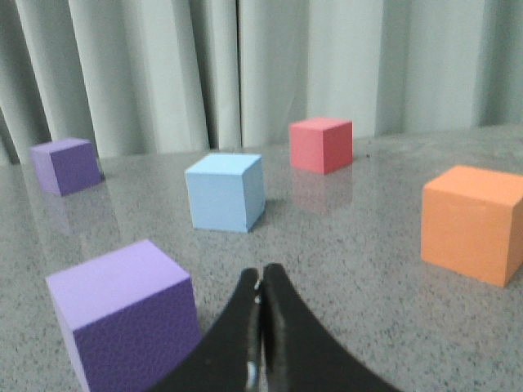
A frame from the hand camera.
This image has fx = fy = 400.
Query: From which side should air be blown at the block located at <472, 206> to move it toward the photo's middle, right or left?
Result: right
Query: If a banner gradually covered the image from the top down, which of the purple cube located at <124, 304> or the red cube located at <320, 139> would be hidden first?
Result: the red cube
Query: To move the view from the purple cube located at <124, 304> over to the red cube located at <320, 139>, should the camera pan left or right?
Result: right
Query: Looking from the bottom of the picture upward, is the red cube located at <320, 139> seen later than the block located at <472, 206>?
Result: yes
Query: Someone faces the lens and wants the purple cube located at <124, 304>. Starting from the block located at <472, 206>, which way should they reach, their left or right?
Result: right
